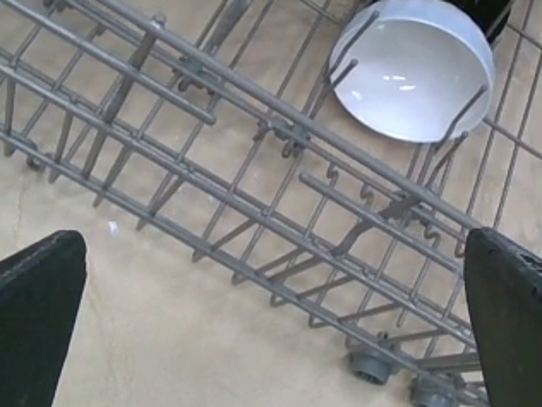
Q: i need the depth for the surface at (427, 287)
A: 51.6 cm
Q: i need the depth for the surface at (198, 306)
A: 45.5 cm
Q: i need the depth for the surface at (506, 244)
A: 12.8 cm
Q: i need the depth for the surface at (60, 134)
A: 45.0 cm
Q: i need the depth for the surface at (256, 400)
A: 45.2 cm
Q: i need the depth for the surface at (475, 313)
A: 13.9 cm
